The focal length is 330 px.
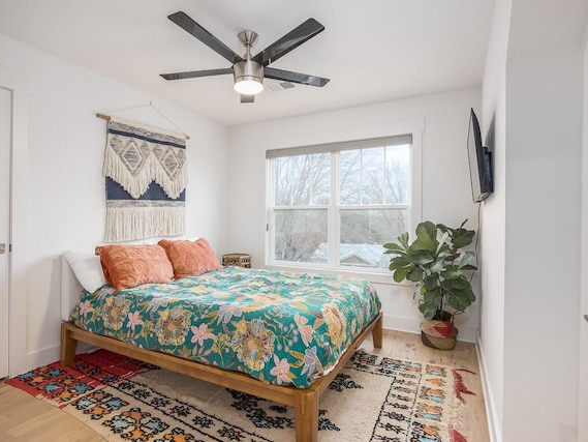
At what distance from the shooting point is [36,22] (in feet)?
7.70

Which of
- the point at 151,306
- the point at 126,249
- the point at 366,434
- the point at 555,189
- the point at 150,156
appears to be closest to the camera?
the point at 555,189

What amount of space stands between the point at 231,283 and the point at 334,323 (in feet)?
4.08

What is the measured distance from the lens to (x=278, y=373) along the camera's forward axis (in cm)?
183

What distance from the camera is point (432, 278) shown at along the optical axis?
3.23 m

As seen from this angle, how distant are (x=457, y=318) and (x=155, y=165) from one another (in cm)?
366

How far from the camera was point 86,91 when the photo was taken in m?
3.07

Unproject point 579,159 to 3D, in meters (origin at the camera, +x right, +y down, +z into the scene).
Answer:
(1.21, -0.26, 1.42)

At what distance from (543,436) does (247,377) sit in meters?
1.45

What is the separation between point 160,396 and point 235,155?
3346 millimetres

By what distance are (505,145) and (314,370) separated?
148cm

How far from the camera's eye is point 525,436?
151 centimetres

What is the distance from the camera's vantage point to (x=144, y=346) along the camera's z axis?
91.9 inches

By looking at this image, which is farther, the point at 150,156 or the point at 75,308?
the point at 150,156

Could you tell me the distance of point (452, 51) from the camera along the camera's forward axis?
2.72 m

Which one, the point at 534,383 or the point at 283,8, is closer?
the point at 534,383

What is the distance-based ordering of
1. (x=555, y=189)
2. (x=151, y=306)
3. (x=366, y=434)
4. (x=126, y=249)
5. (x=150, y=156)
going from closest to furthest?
(x=555, y=189), (x=366, y=434), (x=151, y=306), (x=126, y=249), (x=150, y=156)

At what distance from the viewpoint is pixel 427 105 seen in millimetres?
3650

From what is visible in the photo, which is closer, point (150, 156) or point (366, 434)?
point (366, 434)

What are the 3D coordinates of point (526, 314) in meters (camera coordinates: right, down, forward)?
(1.05, 0.42, 1.50)

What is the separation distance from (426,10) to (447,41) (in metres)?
0.49

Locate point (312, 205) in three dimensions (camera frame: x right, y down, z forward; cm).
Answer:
(24, -20, 437)

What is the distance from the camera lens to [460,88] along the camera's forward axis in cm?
346
